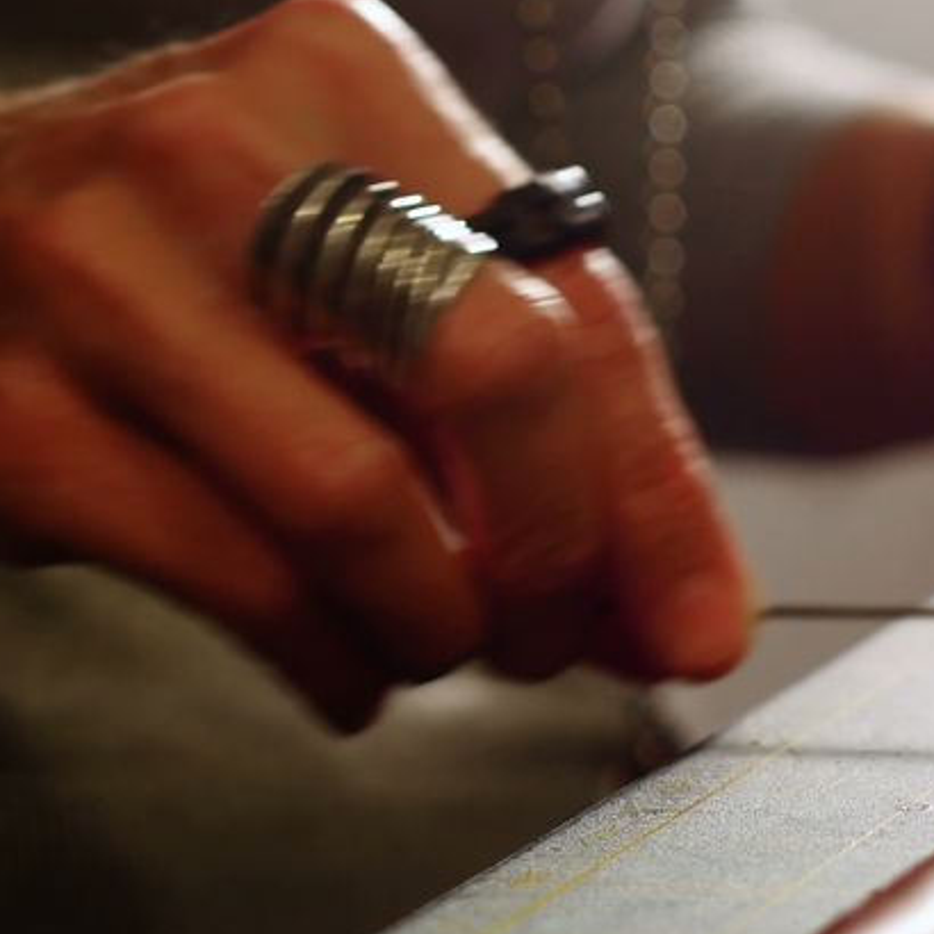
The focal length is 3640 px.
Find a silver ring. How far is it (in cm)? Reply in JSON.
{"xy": [361, 267], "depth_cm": 39.8}
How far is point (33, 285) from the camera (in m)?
0.416
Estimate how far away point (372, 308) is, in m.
0.399
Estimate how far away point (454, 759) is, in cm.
58.9
